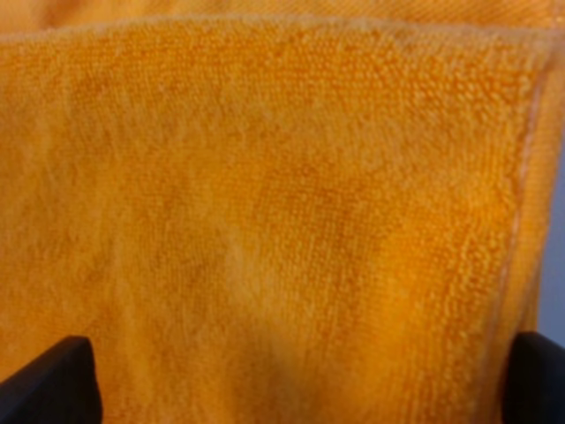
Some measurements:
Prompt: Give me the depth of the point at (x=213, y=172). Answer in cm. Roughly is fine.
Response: Looks like 15 cm.

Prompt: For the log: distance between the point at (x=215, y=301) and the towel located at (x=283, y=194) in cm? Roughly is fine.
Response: Looks like 4 cm.

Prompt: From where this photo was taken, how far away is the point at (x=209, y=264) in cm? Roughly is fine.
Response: Roughly 16 cm.

